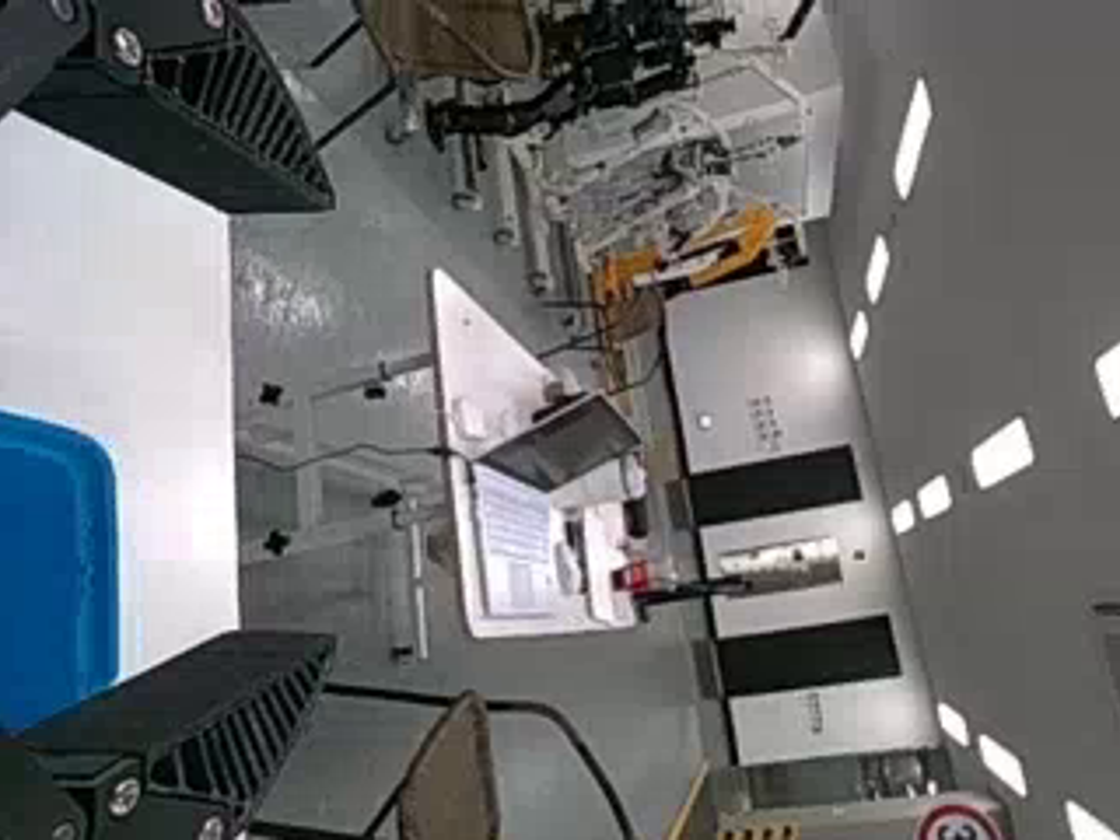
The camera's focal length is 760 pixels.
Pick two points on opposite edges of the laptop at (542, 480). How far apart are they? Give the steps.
True span ~ 33.6 cm
Endpoints: (486, 587), (588, 396)
Span in the image = sqrt((588 - 486)**2 + (587 - 396)**2) = 217 px
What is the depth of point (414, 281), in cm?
293.7
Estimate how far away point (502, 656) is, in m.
3.09
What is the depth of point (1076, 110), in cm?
328.7
